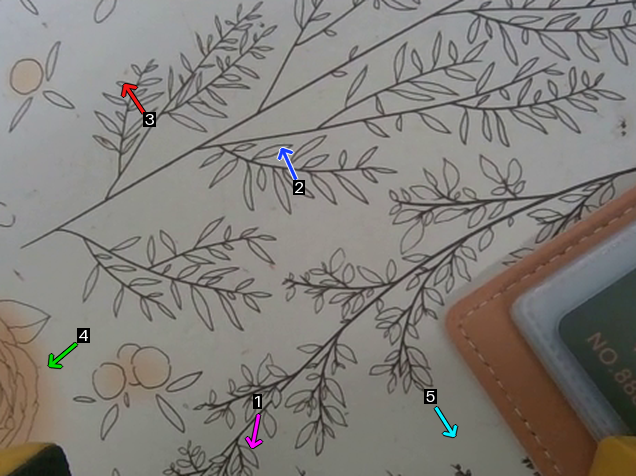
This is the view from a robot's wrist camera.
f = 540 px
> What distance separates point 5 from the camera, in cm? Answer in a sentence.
The distance from the camera to point 5 is 10.2 centimetres.
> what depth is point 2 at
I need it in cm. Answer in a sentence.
Point 2 sits 11.7 centimetres from the camera.
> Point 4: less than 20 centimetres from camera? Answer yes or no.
yes
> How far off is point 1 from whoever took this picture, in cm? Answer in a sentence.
The depth at point 1 is 11.0 centimetres.
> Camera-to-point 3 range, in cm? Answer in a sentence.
The photo places point 3 at a depth of 12.7 centimetres.
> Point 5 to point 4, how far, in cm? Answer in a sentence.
The distance from point 5 to point 4 is 9.0 centimetres.
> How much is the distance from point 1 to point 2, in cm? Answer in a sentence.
Point 1 and point 2 are 6.3 centimetres apart.
